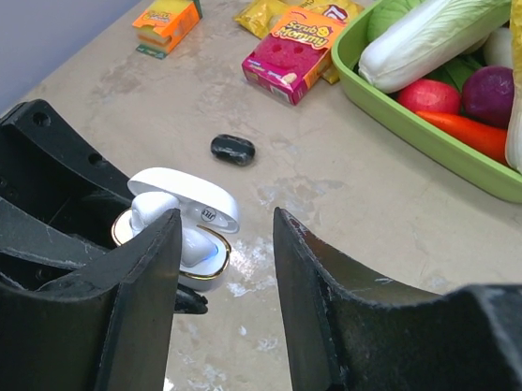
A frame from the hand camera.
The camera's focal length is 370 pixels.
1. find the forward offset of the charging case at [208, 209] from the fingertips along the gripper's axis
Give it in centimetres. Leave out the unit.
0.6
